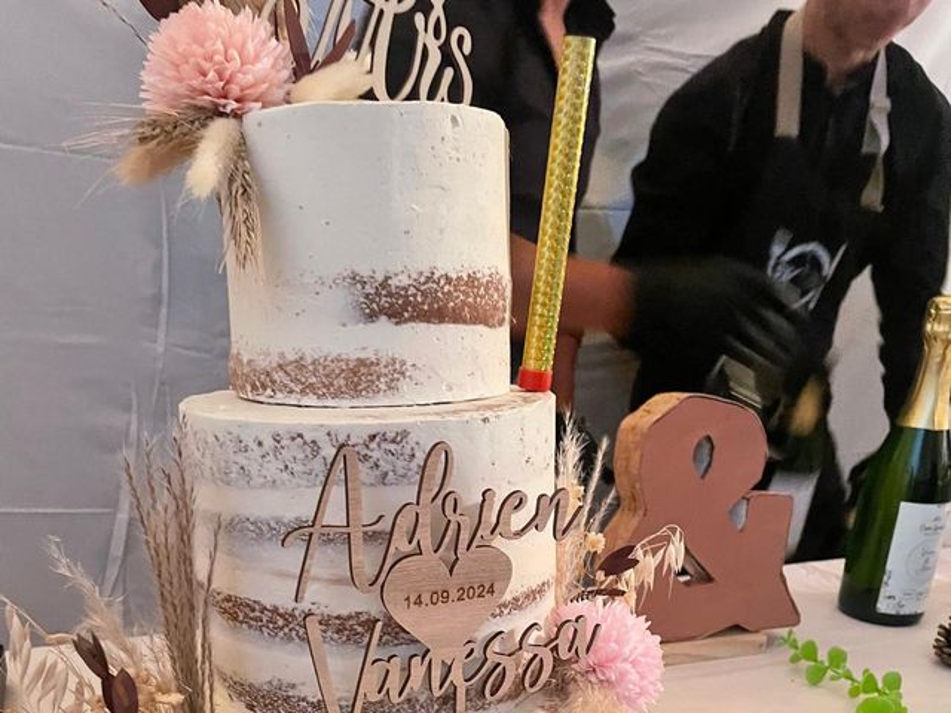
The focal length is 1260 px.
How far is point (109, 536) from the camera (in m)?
0.839
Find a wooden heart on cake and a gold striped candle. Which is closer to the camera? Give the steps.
Wooden heart on cake: at (446, 594), depth ≈ 57.3 cm
Gold striped candle: at (557, 211), depth ≈ 63.6 cm
Depths: 57.3 < 63.6
Answer: wooden heart on cake
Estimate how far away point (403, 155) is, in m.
0.583
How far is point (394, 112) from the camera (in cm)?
57.9
